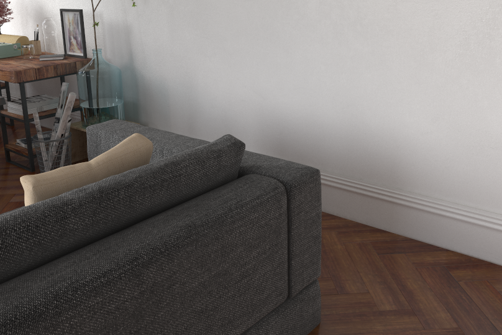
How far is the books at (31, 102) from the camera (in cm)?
409.5
